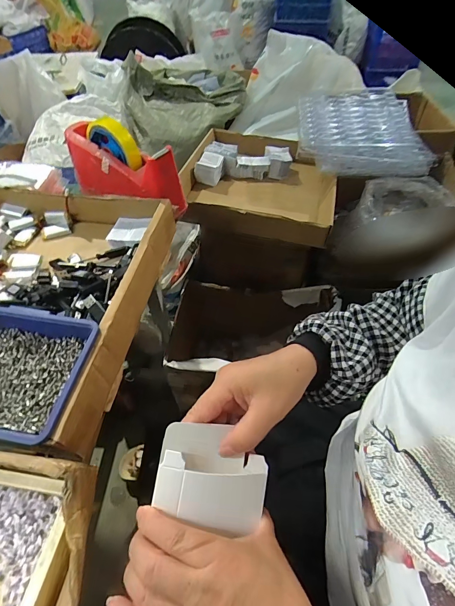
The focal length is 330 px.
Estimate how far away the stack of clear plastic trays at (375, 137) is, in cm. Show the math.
Opposite edges: (301, 151), (429, 149)
Physical size ≈ 31.8 cm
Size in the image = √((429 − 301)² + (151 − 149)²) = 128 px
Distance from the camera = focal length × physical size ÷ size in the image = 330 × 31.8 ÷ 128 = 82.0 cm
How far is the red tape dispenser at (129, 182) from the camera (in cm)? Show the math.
Opposite edges: (66, 129), (184, 212)
Physical size ≈ 22.0 cm
Size in the image = √((184 − 66)² + (212 − 129)²) = 144 px
Distance from the camera = focal length × physical size ÷ size in the image = 330 × 22.0 ÷ 144 = 50.4 cm
